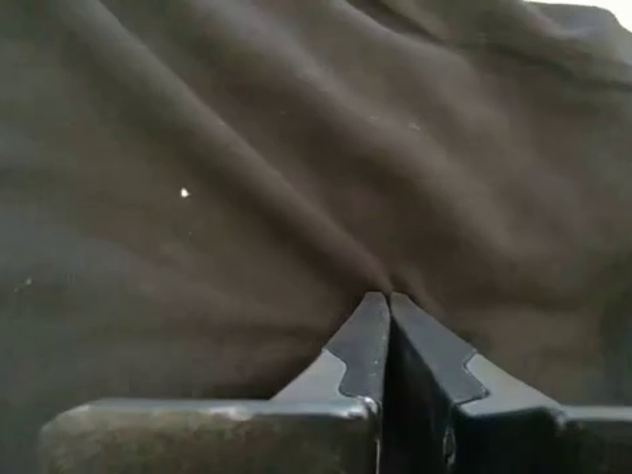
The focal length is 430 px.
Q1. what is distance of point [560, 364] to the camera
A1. The camera is 119 mm from point [560, 364].

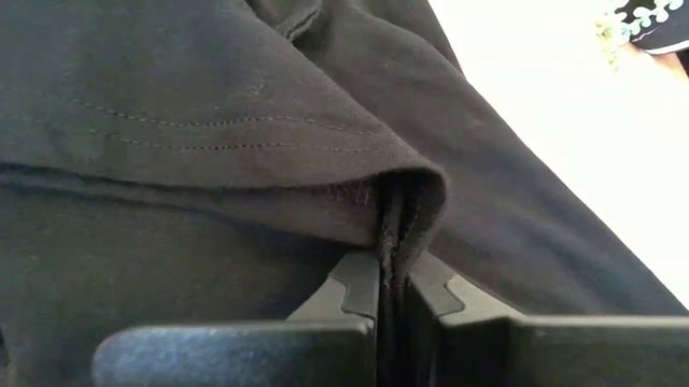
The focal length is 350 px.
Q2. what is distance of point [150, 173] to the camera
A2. The camera is 108 mm from point [150, 173].

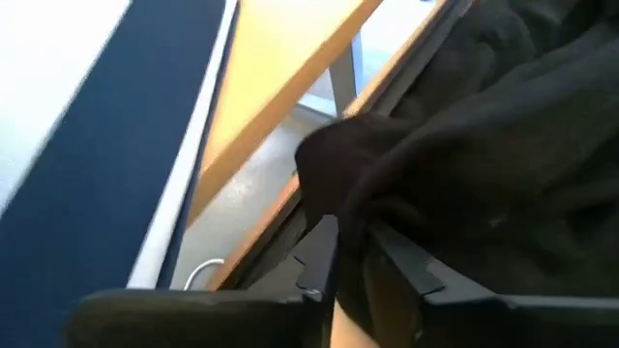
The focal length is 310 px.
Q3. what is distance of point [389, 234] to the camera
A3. The camera is 88 mm from point [389, 234].

